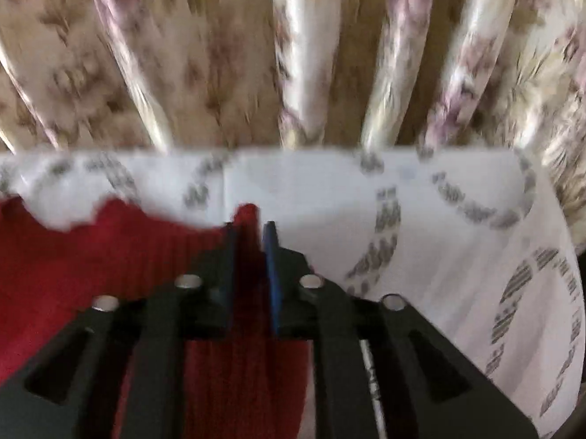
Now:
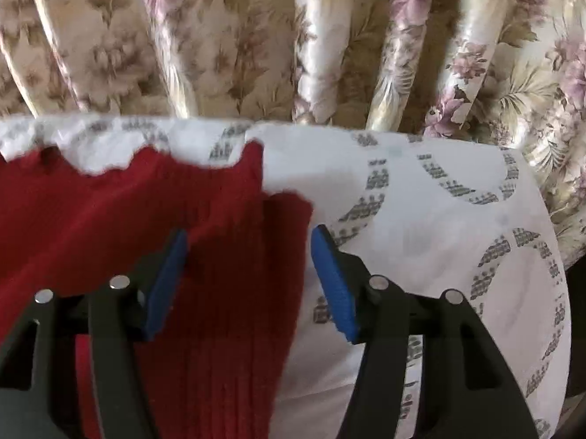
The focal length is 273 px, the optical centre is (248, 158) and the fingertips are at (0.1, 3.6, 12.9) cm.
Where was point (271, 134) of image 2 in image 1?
[257, 168]
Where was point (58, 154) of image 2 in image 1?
[23, 207]
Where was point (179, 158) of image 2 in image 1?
[149, 208]
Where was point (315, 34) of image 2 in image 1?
[298, 32]
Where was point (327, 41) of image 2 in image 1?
[313, 40]
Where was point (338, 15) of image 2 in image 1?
[325, 8]
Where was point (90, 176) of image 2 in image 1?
[56, 234]
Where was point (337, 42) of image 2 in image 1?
[325, 40]
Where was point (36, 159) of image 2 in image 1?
out of view
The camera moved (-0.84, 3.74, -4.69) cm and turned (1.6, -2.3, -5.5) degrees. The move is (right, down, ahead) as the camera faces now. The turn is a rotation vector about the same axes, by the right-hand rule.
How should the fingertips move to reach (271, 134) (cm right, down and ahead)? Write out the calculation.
Match in image 1: (257, 168)
Lens distortion: small
Corrected for the turn = (257, 168) rotated by (-1.6, 2.3, 5.5) degrees = (267, 177)
Shift in y = 177 − 134 = 43 px
Pixels from centre = 177 − 158 = 19 px
Depth = (focal length × move down − pixels from centre × move ahead) / shift = (273 × 3.74 − 19 × (-4.69)) / 43 = (1021.02 − (-89.11)) / 43 = 1110.13 / 43 = 25.8 cm
Right of the camera = (x − centre x) × depth / focal length = (271 − 248) × 25.8 / 273 = 2.2 cm
Down from the camera = (y − centre y) × depth / focal length = (134 − 158) × 25.8 / 273 = -2.3 cm
Offset = (right, down, depth) − fingertips = (2.2, -2.3, 25.8) − (0.1, 3.6, 12.9) = (2.1, -5.9, 12.9) cm
If I closed now, would that point be between the fingertips? no
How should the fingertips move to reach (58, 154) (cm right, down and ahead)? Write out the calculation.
Match in image 1: (23, 207)
Lens distortion: too large to triangulate
Estimated depth ≈ 25.3 cm
Right of the camera ≈ -21.5 cm
Down from the camera ≈ -0.4 cm
Offset = (right, down, depth) − fingertips = (-21.5, -0.4, 25.3) − (0.1, 3.6, 12.9) = (-21.6, -4.0, 12.4) cm
If I closed now, would that point be between the fingertips? no
